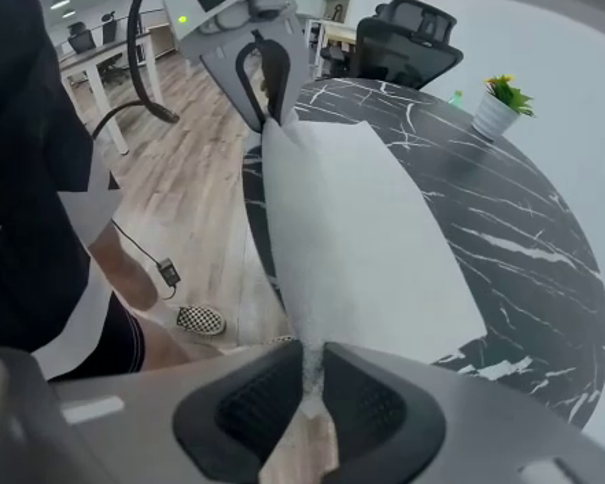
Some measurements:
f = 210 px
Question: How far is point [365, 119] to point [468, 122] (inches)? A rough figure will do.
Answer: ~15 inches.

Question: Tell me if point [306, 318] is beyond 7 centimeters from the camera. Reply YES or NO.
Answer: YES.

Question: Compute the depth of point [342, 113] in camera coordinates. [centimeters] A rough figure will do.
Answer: ~30 centimeters.

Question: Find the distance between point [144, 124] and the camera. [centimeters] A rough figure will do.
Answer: ~149 centimeters.

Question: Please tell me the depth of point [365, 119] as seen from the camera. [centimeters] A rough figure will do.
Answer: ~30 centimeters.

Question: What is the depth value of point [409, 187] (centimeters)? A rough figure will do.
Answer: ~21 centimeters.

